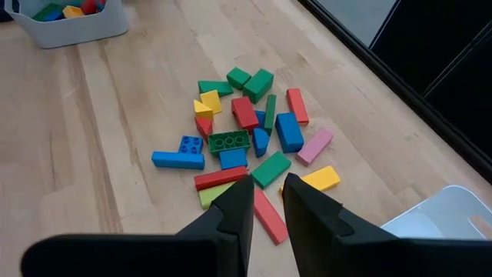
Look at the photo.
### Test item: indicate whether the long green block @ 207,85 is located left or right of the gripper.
left

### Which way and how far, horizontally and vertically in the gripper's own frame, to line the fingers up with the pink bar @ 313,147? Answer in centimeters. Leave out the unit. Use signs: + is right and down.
9.6, 9.7

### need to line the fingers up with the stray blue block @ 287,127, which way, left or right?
right

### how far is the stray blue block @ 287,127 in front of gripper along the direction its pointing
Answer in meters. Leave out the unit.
0.287

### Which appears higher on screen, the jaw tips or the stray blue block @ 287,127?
the stray blue block @ 287,127

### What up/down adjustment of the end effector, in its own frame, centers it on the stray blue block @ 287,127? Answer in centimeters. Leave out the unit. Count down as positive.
6.7

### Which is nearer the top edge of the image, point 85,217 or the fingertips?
the fingertips

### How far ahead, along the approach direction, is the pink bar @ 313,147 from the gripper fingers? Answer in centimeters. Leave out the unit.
27.6

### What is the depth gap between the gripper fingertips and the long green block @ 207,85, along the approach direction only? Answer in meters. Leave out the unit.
0.367

